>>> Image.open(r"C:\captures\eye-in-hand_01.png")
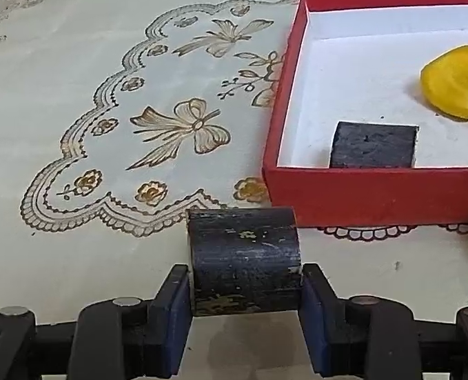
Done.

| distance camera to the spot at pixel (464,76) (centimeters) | 24.0 |
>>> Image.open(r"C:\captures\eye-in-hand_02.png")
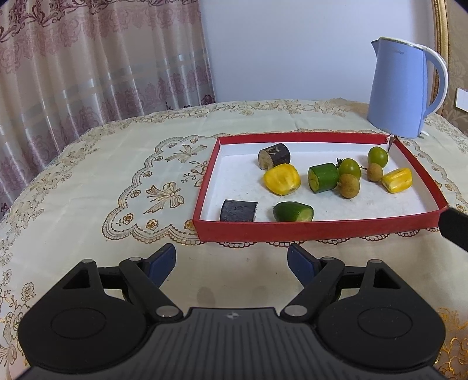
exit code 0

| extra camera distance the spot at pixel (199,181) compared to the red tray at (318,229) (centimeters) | 12.2 |
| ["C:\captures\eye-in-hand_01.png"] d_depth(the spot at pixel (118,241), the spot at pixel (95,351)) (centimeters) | 15.7 |
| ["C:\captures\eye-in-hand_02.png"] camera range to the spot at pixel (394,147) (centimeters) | 30.7 |
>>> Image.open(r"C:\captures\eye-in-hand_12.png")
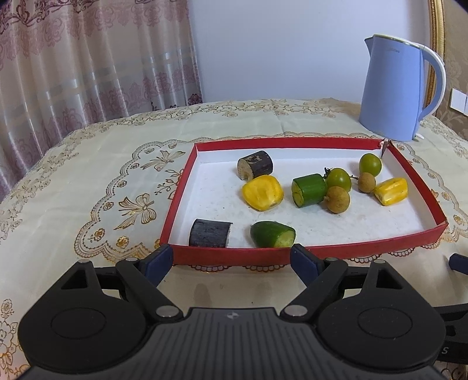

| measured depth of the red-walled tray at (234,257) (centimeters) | 18.1 |
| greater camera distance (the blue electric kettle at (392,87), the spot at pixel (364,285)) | blue electric kettle at (392,87) |
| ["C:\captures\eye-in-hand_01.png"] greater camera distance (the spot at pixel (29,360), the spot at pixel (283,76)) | spot at pixel (283,76) |
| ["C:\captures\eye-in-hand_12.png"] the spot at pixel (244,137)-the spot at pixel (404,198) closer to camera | spot at pixel (404,198) |
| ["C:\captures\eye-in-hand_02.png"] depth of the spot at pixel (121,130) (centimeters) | 55.9 |
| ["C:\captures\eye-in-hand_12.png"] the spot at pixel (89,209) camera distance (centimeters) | 27.9 |
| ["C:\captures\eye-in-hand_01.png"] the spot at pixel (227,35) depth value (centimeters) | 38.6 |
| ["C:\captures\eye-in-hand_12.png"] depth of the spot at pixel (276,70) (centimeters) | 104.5 |
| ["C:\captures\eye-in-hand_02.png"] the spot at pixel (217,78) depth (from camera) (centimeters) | 123.8 |
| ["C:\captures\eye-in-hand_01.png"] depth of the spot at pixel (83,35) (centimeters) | 45.8 |
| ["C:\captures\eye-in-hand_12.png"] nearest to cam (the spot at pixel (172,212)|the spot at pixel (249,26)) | spot at pixel (172,212) |
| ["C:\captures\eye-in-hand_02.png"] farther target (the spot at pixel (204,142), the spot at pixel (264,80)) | spot at pixel (264,80) |
